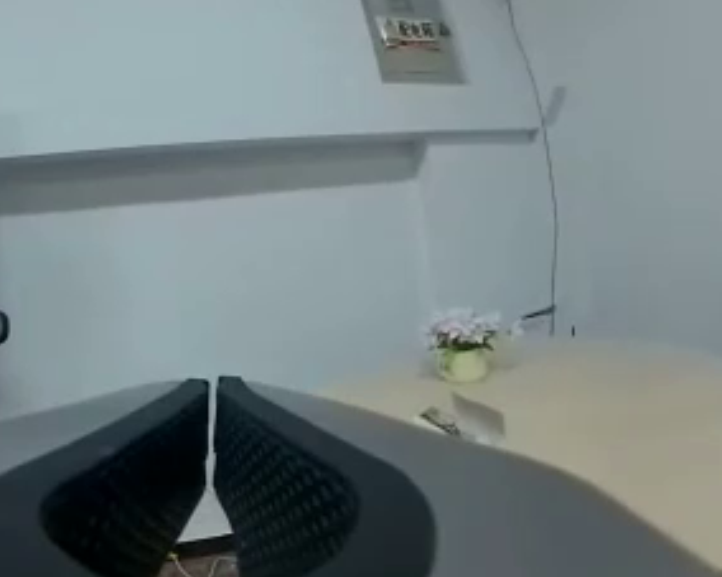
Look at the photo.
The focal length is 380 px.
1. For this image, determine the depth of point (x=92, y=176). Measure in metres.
0.977 metres
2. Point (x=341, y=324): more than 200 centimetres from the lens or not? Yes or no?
no
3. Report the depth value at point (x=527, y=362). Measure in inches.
42.8 inches
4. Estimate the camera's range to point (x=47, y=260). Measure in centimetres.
93.1 centimetres
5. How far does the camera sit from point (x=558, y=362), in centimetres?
104.8 centimetres
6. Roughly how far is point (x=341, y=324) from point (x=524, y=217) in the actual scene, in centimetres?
99.0 centimetres
